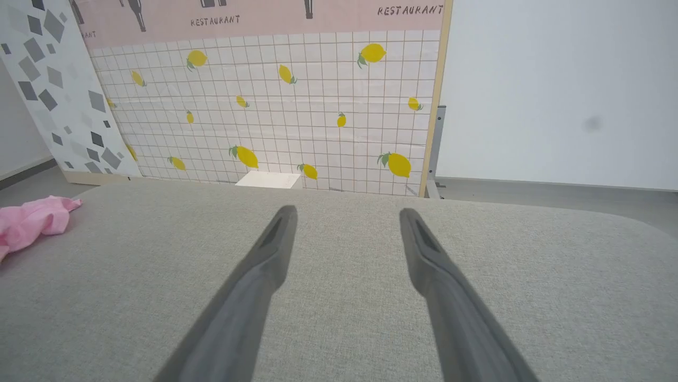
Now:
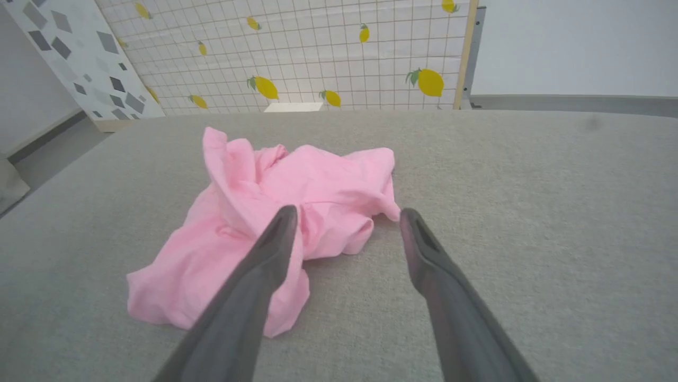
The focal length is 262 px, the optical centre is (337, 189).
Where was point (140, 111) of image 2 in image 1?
[114, 167]
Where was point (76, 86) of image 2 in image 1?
[54, 136]
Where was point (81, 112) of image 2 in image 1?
[51, 161]
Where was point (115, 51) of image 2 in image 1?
[103, 109]
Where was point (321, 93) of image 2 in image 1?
[299, 166]
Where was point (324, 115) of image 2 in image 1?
[298, 196]
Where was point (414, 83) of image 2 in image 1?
[385, 164]
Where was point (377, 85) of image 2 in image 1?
[352, 163]
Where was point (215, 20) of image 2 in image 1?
[207, 95]
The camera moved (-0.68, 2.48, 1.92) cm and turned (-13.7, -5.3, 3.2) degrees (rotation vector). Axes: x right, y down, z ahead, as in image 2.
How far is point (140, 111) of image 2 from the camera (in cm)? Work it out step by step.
Match in image 1: (114, 167)
Lens distortion: small
Without the rotation = (114, 167) rotated by (13.7, 5.3, -3.2) degrees = (142, 117)
Parallax in y = 117 - 111 = 6 px, too small to triangulate
Estimated depth ≈ 113.7 cm
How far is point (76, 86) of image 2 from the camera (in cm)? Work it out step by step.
Match in image 1: (54, 136)
Lens distortion: too large to triangulate
Estimated depth ≈ 111.7 cm
